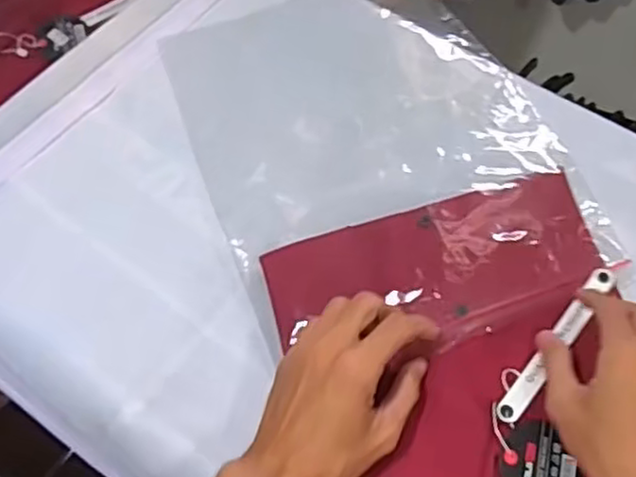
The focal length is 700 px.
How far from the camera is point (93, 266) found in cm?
57.0

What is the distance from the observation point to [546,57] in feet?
5.211

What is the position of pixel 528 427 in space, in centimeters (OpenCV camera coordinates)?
(14.4, 12.7, 47.5)

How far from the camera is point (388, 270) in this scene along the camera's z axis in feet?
1.748

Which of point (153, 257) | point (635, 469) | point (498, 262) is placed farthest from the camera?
point (153, 257)

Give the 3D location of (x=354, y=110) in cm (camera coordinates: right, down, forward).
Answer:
(3.5, -11.8, 63.0)

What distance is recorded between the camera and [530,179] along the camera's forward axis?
0.557 m

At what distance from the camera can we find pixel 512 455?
1.531 feet

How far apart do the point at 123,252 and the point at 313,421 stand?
0.754 feet

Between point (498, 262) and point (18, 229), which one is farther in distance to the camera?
point (18, 229)

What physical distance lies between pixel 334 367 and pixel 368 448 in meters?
0.056

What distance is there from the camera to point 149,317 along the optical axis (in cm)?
55.0

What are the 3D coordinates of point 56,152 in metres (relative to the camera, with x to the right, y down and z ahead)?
(-0.225, -0.077, 0.625)

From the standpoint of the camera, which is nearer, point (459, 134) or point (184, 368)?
point (184, 368)

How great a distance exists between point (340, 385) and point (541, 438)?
0.148 metres

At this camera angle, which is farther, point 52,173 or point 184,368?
point 52,173

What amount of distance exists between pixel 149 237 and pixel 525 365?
31.0 centimetres

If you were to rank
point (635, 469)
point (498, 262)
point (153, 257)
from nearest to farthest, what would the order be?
point (635, 469) < point (498, 262) < point (153, 257)

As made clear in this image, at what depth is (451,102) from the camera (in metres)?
0.618

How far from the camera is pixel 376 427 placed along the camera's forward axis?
0.454 metres

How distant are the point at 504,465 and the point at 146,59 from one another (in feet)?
1.554

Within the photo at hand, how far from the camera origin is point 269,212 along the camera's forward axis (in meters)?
0.590

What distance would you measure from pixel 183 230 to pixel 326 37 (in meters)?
0.239
